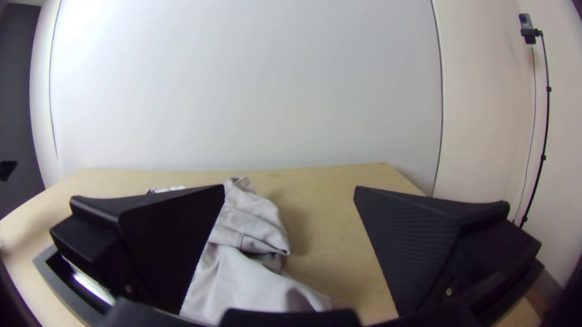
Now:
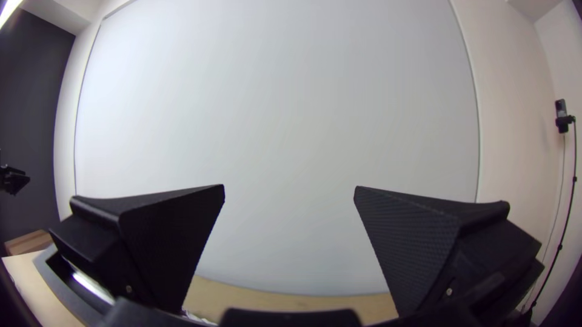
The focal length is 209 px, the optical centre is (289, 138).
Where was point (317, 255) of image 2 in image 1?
[284, 121]
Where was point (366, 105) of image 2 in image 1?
out of view
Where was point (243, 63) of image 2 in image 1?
out of view
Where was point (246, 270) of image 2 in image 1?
[216, 152]
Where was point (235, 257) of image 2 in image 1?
[205, 139]
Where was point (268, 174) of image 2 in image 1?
[229, 45]
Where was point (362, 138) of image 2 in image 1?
[314, 7]
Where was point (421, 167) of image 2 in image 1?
[376, 33]
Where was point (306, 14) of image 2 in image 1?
out of view
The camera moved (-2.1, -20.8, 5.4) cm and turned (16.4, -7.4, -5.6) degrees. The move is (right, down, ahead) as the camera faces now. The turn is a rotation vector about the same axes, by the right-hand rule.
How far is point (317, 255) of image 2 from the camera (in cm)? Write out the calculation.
Same point in image 1: (284, 121)
Lens distortion: too large to triangulate
Depth by eye ≈ 51.4 cm
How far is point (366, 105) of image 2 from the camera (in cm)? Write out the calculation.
Same point in image 1: out of view, so can't triangulate
Depth by eye ≈ 52.8 cm
